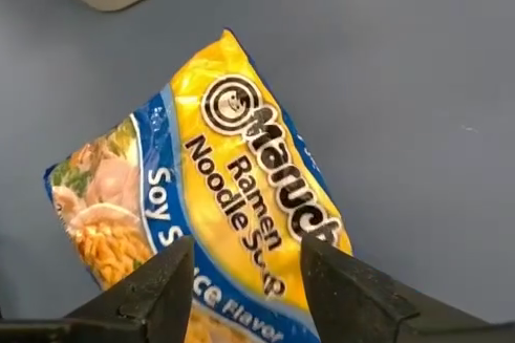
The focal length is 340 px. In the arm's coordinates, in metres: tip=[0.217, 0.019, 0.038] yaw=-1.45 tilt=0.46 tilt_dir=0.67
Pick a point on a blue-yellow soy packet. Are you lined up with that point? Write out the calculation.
Blue-yellow soy packet: pixel (193, 226)
Spot straight below the gripper: (253, 246)
Gap right in the image ~ -0.021 m
Gap up in the image ~ 0.008 m
Image right, in the arm's axes = (cos(yaw), sin(yaw)) = (cos(-1.45), sin(-1.45)) = (0.121, -0.993)
Image up, in the arm's axes = (-sin(yaw), cos(yaw)) = (0.993, 0.121)
Move = gap right * image right + gap up * image up = -0.021 * (0.121, -0.993) + 0.008 * (0.993, 0.121) = (0.005, 0.022) m
Target = tip + move = (0.217, 0.019) + (0.005, 0.022) = (0.222, 0.041) m
Distance to move = sqrt(0.005**2 + 0.022**2) = 0.023 m
Lined up (within 0.02 m)? 0.023 >= 0.02, so no
